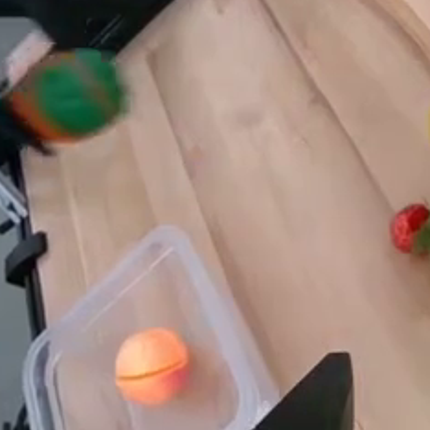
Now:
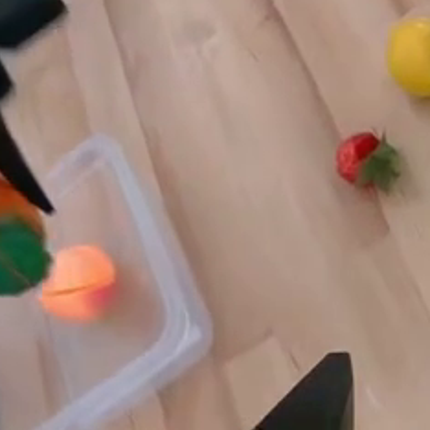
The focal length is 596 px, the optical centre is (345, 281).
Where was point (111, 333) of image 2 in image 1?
[185, 412]
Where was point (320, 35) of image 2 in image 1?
[364, 114]
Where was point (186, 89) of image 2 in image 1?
[242, 174]
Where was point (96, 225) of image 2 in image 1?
[166, 309]
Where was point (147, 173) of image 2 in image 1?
[210, 256]
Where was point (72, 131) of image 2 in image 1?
[139, 221]
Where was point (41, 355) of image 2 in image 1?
out of view
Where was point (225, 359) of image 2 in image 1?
out of view
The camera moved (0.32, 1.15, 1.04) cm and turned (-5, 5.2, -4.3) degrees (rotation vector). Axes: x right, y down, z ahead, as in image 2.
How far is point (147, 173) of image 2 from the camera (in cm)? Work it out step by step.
Same point in image 1: (210, 256)
Lens distortion: small
With the camera's turn undone = (210, 256) rotated by (5, -5.2, 4.3) degrees = (155, 190)
Shift in y = 190 - 173 = 17 px
Pixels from centre = 190 - 281 = -91 px
Depth = (focal length * move down - pixels from centre * move ahead) / shift = (596 * 1.15 - (-91) * 1.04) / 17 = (685.4 - (-94.64)) / 17 = 780.04 / 17 = 45.9 cm
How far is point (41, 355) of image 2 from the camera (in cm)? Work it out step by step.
Same point in image 1: out of view, so can't triangulate
Estimated depth: about 43.9 cm
